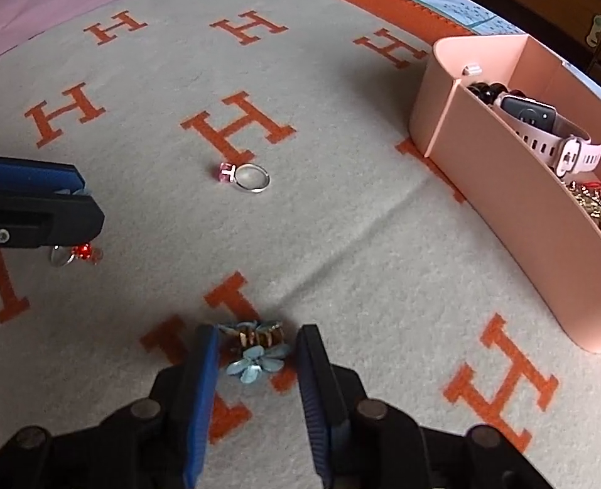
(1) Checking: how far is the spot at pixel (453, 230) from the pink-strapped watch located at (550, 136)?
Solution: 6.9 centimeters
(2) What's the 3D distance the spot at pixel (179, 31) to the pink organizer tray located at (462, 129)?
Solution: 20.8 centimeters
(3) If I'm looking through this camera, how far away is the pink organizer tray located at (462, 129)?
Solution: 15.9 centimeters
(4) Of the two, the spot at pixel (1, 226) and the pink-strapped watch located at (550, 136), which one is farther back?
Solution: the pink-strapped watch located at (550, 136)
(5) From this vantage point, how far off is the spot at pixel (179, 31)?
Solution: 24.0 centimeters
